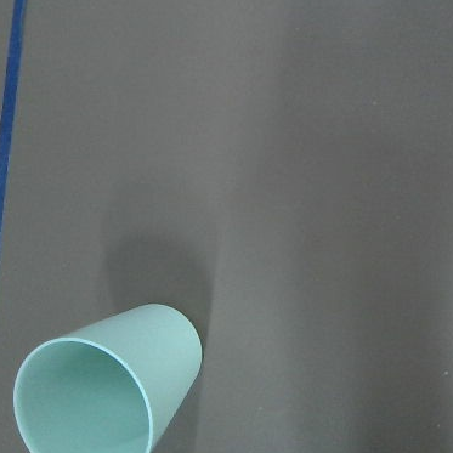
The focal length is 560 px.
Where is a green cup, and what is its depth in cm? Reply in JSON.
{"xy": [100, 391], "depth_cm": 32.0}
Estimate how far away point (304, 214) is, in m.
0.32
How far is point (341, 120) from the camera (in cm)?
31.4
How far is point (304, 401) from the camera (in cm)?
33.1
